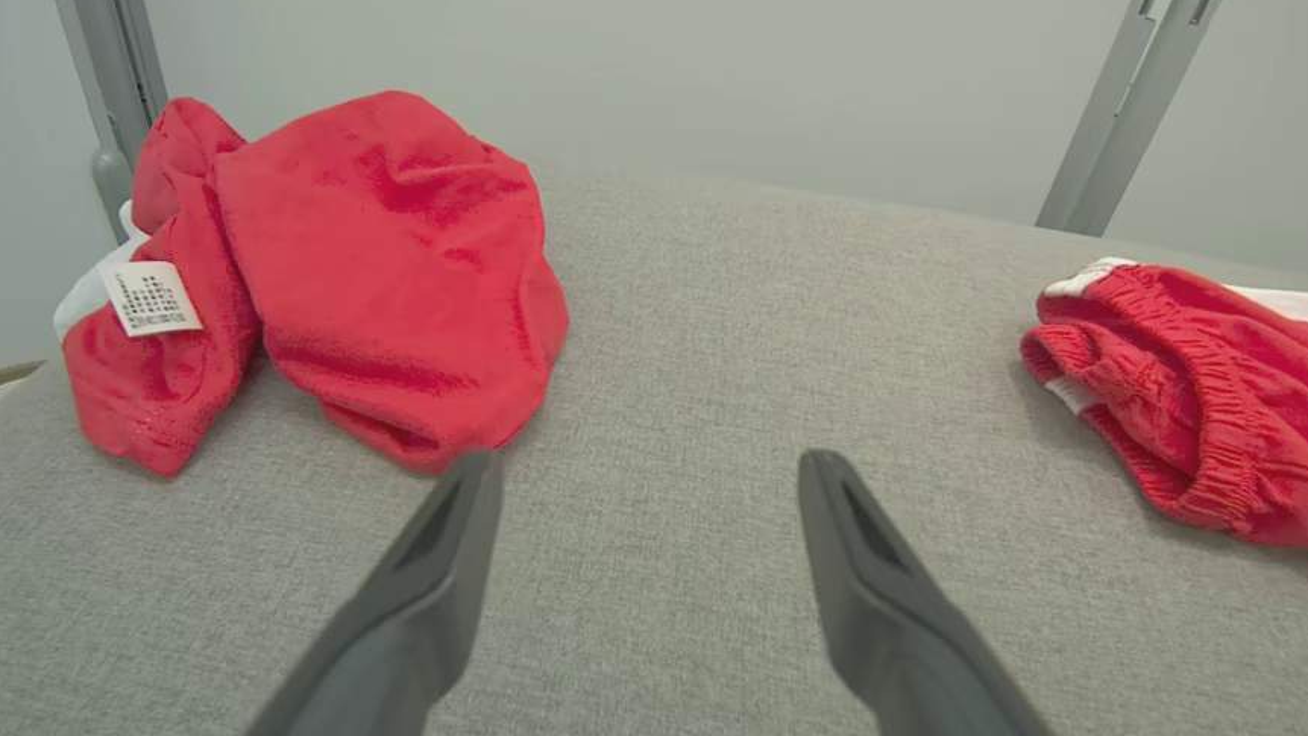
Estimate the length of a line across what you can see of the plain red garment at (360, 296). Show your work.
Physical size: about 11.4 cm
Endpoints: (263, 330), (541, 236)
Size in the image = sqrt((541 - 263)^2 + (330 - 236)^2) = 293 px
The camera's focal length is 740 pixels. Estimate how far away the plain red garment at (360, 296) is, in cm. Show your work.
Distance from the camera = focal length * physical size / size in the image = 740 * 11.4 / 293 = 28.8 cm
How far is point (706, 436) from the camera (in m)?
0.274
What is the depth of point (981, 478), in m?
0.268
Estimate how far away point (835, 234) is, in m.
0.422
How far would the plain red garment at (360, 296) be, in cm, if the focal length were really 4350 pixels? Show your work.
Distance from the camera = focal length * physical size / size in the image = 4350 * 11.4 / 293 = 169.2 cm
